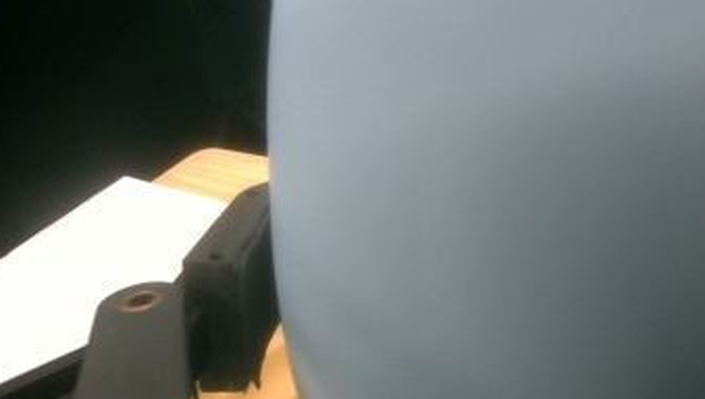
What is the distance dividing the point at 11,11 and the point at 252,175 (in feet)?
2.982

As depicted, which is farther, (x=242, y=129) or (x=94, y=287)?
(x=242, y=129)

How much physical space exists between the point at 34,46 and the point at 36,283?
920mm

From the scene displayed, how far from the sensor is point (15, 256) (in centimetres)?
41.1

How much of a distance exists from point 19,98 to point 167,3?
1.476ft

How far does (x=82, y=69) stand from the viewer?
1.137 m

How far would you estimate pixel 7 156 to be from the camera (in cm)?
104.8

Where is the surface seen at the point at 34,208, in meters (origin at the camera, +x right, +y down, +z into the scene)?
(-0.760, 0.021, 1.118)

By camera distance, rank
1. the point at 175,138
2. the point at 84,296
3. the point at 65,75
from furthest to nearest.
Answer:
the point at 175,138 > the point at 65,75 > the point at 84,296

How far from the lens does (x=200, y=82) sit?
1.397 meters

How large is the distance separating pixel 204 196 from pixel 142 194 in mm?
60

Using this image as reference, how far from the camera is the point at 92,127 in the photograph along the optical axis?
1.185m

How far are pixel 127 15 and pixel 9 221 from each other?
58.1 centimetres

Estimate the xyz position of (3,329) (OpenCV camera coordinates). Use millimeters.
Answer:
(-249, 92, 339)

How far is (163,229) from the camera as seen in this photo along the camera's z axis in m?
0.396

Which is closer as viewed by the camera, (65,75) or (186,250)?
(186,250)

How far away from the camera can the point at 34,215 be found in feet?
3.679

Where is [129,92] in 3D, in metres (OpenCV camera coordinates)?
(-0.602, -0.292, 1.243)

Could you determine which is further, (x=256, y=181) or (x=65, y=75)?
(x=65, y=75)

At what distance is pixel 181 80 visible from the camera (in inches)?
53.22

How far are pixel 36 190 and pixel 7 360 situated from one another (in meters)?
0.964

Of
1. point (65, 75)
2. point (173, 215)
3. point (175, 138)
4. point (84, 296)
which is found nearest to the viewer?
point (84, 296)

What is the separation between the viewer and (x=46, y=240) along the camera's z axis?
1.386ft
